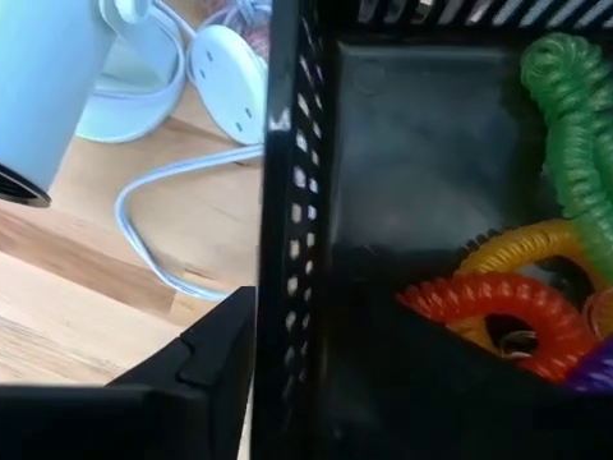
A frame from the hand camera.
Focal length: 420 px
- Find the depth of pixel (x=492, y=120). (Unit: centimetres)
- About 12.1cm from the camera.
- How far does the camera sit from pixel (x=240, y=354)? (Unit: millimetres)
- It's about 79mm away.
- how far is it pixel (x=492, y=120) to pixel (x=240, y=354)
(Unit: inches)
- Roughly 3.7in in a straight line.
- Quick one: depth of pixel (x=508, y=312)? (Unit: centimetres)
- Roughly 10.5cm from the viewpoint.
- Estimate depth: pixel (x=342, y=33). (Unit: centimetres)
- Somewhere near 11.7cm.
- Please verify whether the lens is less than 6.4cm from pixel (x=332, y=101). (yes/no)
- No
